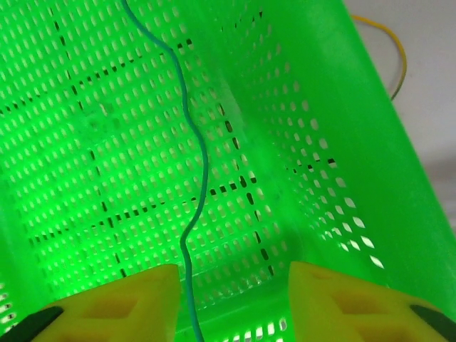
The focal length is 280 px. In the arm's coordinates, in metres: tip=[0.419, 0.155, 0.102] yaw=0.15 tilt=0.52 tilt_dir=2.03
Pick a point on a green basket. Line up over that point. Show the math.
Green basket: at (318, 182)
Spot straight below the gripper: (256, 233)
Offset right in the image ≈ 0.031 m
Offset up in the image ≈ 0.032 m
Image right, in the arm's axes = (cos(yaw), sin(yaw)) = (cos(0.15), sin(0.15)) = (0.989, 0.149)
Image up, in the arm's axes = (-sin(yaw), cos(yaw)) = (-0.149, 0.989)
Move = offset right × image right + offset up × image up = 0.031 × (0.989, 0.149) + 0.032 × (-0.149, 0.989) = (0.026, 0.036) m
Goal = tip + move = (0.419, 0.155) + (0.026, 0.036) = (0.445, 0.191) m
Length of the move = √(0.026² + 0.036²) = 0.044 m
Lined up before moving (within 0.02 m)? 0.044 ≥ 0.02, so no
